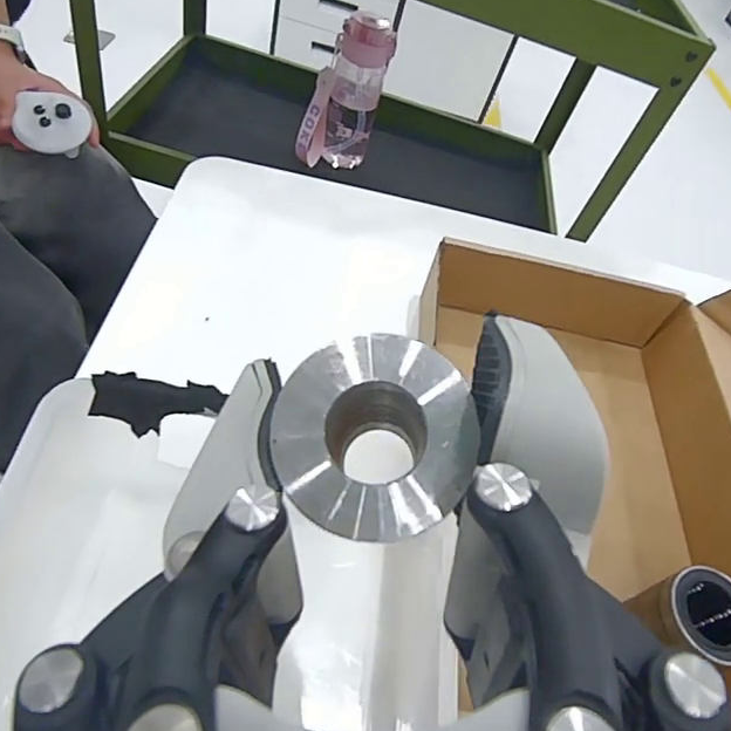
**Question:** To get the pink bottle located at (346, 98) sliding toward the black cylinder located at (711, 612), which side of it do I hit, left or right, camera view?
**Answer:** left

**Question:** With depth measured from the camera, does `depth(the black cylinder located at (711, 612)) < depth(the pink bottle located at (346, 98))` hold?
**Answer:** yes

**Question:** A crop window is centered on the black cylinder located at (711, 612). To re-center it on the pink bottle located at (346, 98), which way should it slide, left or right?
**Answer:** left

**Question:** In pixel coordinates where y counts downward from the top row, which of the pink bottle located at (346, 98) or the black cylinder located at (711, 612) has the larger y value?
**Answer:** the black cylinder

